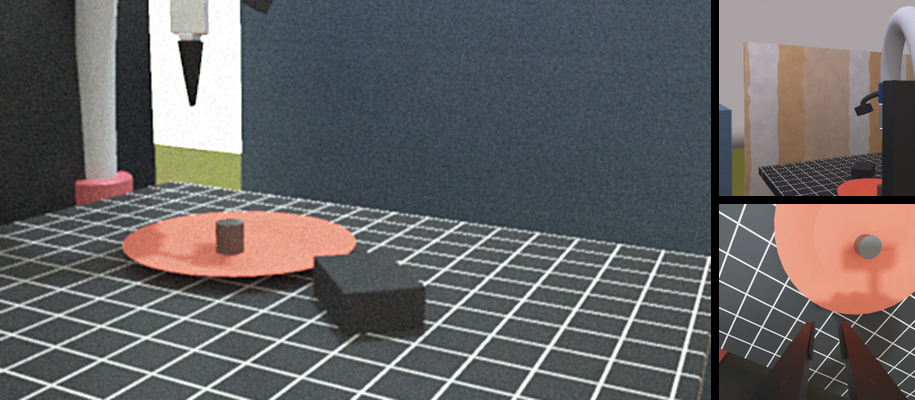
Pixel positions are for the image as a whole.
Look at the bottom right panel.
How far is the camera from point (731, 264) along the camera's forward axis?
241 mm

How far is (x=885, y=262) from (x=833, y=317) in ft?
0.395

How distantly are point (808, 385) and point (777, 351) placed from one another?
0.144 m

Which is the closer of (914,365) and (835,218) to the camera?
(835,218)

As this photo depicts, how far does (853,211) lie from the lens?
0.207 meters

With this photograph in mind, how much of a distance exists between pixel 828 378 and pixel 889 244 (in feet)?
0.922

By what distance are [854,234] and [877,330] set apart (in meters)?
0.172

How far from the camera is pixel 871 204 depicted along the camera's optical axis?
20.3 cm

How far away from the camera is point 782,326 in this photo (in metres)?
0.285

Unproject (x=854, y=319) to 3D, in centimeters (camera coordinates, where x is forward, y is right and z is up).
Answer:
(28.0, 6.5, -3.1)

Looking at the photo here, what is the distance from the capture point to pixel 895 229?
0.215 metres

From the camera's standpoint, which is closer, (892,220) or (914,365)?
(892,220)

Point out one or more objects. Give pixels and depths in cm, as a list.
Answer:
- cap (867, 246): 19.5 cm
- plate (836, 262): 23.4 cm

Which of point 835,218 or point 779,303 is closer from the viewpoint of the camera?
point 835,218

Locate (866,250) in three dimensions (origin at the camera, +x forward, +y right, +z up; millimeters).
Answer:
(197, 62, 64)

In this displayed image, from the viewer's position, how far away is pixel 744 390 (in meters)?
0.305

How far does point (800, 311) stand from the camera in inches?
10.75

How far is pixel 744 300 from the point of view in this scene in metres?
0.265
